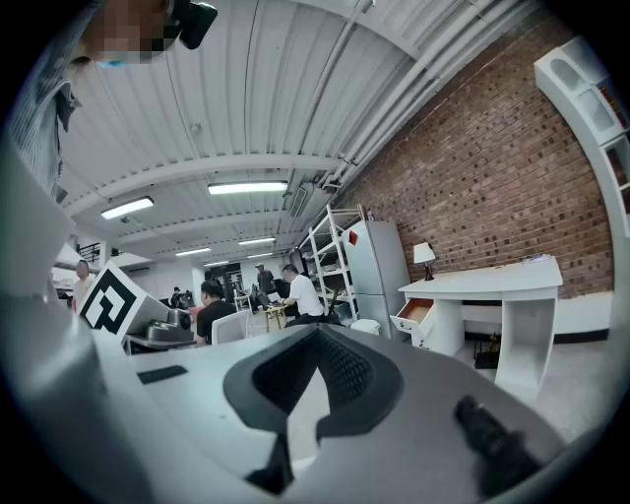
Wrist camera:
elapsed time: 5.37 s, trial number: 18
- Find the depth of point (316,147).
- Approximately 2.10 meters
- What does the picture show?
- A fisheye view of an indoor workspace, with a dark gripper in the foreground, people sitting further back, and furniture along the right side.
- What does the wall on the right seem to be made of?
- Brick.
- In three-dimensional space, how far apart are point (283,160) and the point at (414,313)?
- Approximately 2.59 meters
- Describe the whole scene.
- This is a wide, rounded view of a large room with a pale ribbed ceiling and long ceiling lights. Several people are in the background, some of them seated, and a cube with a black-and-white marker is on the left. On the right are a tall silver fridge and a white desk, and the gripper's dark jaws are at the bottom.
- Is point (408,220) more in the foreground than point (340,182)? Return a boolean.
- True
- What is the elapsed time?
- The elapsed time is 5.37 s.
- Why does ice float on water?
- Ice floats because it is less dense than liquid water.
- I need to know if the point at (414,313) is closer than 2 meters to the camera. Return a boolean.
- True
